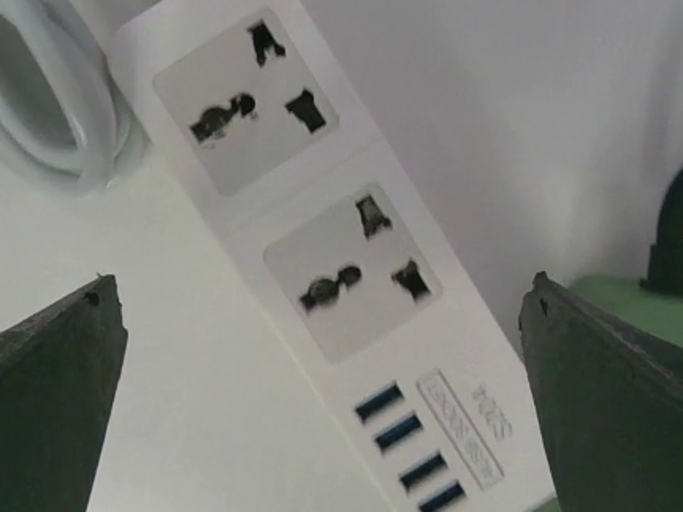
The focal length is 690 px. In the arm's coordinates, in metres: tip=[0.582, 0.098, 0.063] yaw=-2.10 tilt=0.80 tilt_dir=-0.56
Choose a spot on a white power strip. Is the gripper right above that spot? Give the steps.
White power strip: at (224, 65)
Spot straight below the gripper: (321, 273)
Gap right in the image ≈ -0.024 m
Gap up in the image ≈ 0.051 m
Image right, in the arm's axes = (cos(yaw), sin(yaw)) = (cos(-2.10), sin(-2.10)) = (-0.505, -0.863)
Image up, in the arm's axes = (-sin(yaw), cos(yaw)) = (0.863, -0.505)
Move = gap right · image right + gap up · image up = -0.024 · (-0.505, -0.863) + 0.051 · (0.863, -0.505) = (0.056, -0.005) m
Target = tip + move = (0.582, 0.098) + (0.056, -0.005) = (0.638, 0.093) m
Length of the move = √(0.056² + (-0.005)²) = 0.056 m
Lined up (within 0.02 m)? 0.056 ≥ 0.02, so no
